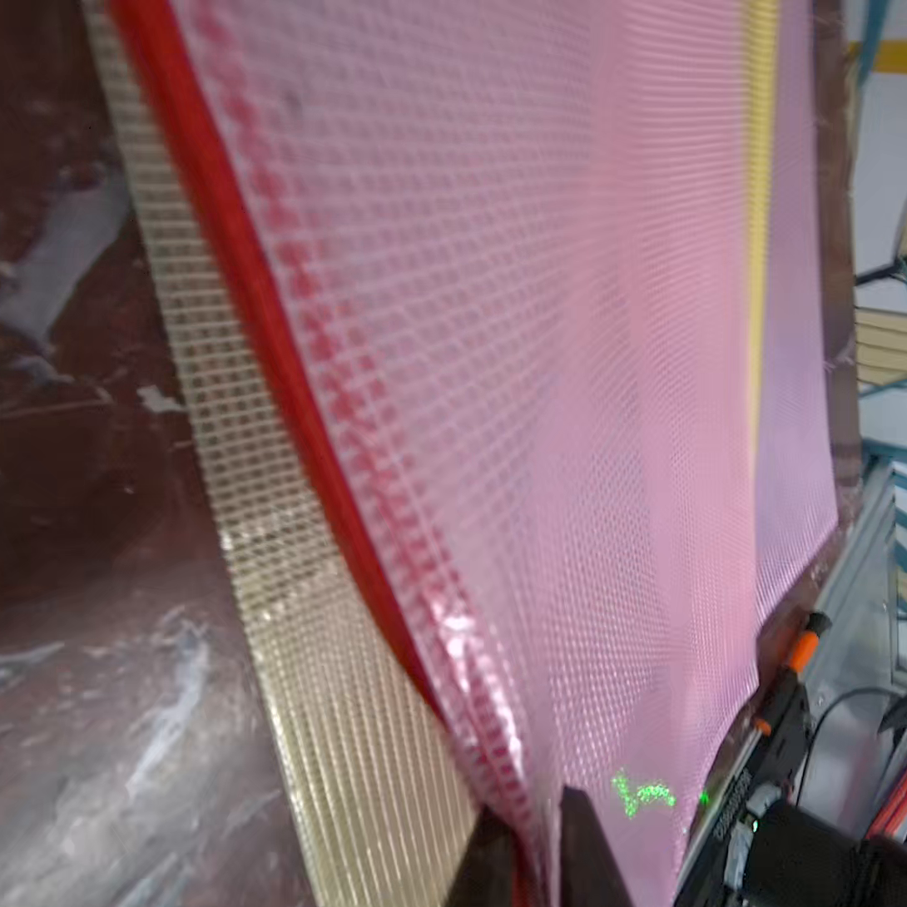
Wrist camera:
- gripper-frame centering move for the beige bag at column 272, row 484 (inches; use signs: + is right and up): -2.3, 1.4
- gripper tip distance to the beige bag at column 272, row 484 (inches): 3.3
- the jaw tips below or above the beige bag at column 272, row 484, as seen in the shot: below
